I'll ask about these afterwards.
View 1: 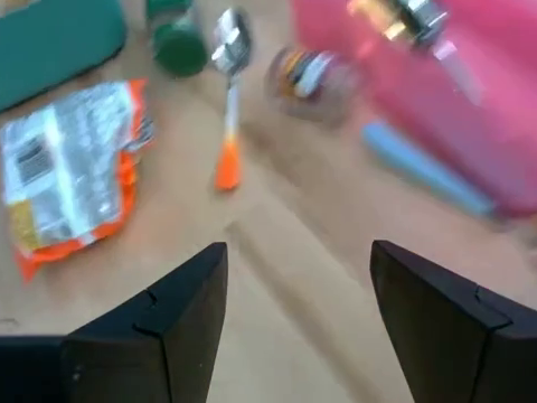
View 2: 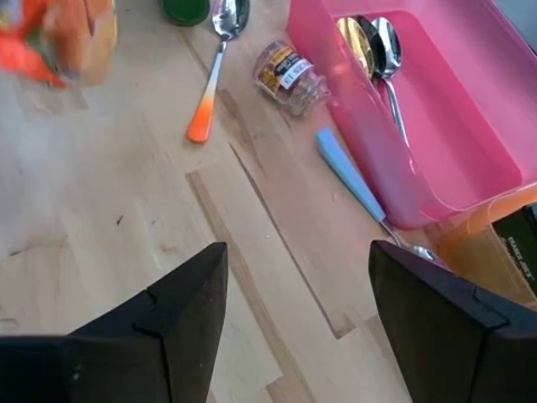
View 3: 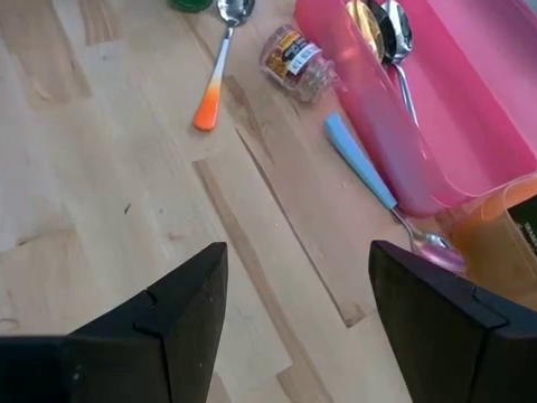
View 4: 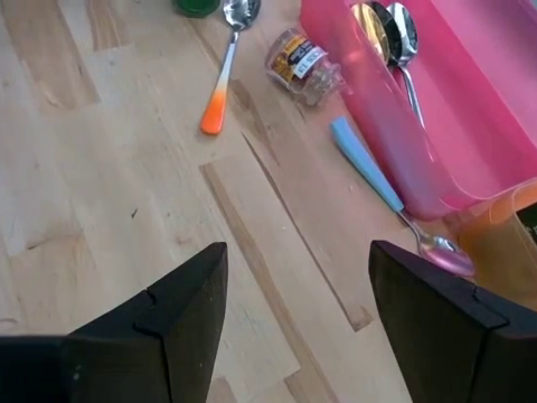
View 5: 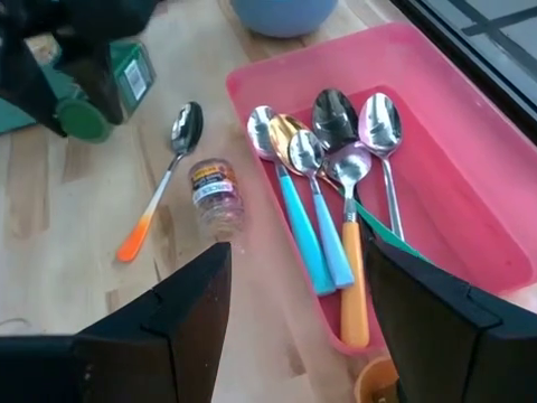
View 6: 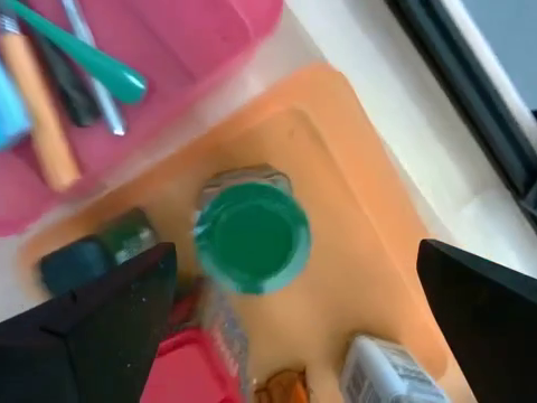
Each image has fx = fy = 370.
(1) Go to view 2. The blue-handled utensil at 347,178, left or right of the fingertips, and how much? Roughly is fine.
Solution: 5 centimeters right
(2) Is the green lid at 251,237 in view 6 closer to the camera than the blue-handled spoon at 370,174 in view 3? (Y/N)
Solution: Y
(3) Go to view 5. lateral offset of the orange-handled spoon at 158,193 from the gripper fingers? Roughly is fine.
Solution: 12 centimeters left
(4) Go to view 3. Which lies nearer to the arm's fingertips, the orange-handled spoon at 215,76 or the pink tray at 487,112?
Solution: the orange-handled spoon
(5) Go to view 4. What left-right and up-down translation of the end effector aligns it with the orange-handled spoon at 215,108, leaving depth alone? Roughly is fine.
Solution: 6 centimeters left, then 2 centimeters up
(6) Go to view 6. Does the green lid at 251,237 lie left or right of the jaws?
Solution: left
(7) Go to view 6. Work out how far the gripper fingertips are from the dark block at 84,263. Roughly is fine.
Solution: 11 centimeters
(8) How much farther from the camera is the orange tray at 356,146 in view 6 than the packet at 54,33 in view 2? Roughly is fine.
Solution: 11 centimeters
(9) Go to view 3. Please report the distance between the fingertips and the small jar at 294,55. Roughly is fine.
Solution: 22 centimeters
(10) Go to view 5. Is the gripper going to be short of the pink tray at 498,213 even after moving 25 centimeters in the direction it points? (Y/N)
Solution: N
